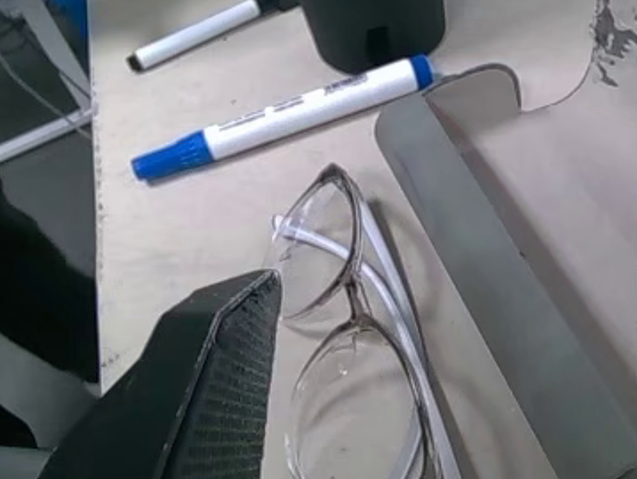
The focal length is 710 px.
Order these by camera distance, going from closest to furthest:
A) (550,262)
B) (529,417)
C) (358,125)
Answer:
(529,417) → (550,262) → (358,125)

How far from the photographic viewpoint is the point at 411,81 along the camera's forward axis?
0.287 metres

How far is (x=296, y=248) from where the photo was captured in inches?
9.59

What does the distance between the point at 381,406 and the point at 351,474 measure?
0.067 ft

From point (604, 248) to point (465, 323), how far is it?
0.049m

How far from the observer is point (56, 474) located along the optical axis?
62mm

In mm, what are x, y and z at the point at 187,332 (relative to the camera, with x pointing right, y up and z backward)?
(-14, -10, -77)

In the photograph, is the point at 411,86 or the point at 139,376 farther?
the point at 411,86

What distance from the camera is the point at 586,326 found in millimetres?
190

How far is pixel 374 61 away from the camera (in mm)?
304

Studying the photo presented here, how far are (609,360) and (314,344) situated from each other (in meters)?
0.085

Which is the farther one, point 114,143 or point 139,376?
point 114,143

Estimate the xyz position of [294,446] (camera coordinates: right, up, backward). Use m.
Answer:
(-0.006, -0.056, -0.194)

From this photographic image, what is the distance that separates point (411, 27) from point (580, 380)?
18.0cm

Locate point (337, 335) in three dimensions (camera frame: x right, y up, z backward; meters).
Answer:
(0.006, -0.029, -0.213)

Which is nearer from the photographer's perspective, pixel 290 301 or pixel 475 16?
pixel 290 301

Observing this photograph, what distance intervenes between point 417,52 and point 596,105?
0.083 meters

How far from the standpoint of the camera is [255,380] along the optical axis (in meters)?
0.089

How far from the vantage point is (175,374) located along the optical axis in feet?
0.232

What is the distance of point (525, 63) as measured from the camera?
278 millimetres

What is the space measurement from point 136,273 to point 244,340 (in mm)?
184

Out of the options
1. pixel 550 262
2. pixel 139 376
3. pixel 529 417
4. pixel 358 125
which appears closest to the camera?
pixel 139 376

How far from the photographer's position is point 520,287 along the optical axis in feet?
0.608
